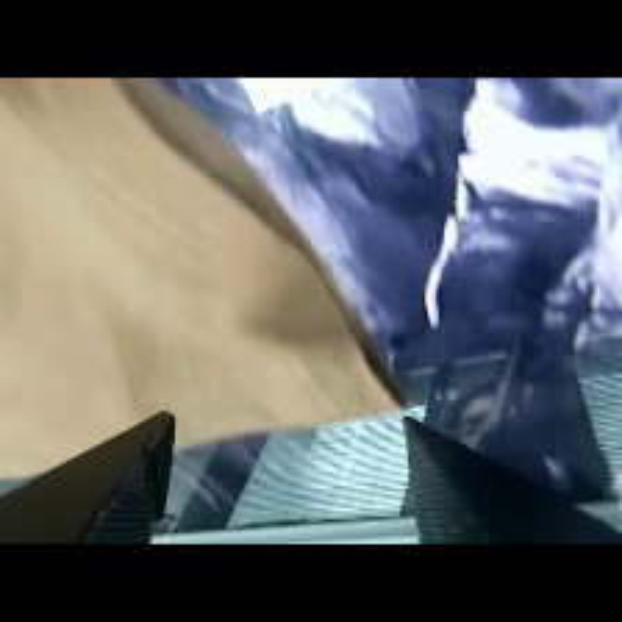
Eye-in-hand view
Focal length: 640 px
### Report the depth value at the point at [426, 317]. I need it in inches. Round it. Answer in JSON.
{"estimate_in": 7}

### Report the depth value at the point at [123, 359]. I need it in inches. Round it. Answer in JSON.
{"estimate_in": 9}

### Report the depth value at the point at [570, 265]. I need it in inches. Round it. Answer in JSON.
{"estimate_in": 6}

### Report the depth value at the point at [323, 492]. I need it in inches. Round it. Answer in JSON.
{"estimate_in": 9}

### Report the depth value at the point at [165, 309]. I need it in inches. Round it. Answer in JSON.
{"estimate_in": 8}

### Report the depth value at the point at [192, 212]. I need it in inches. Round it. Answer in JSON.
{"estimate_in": 7}

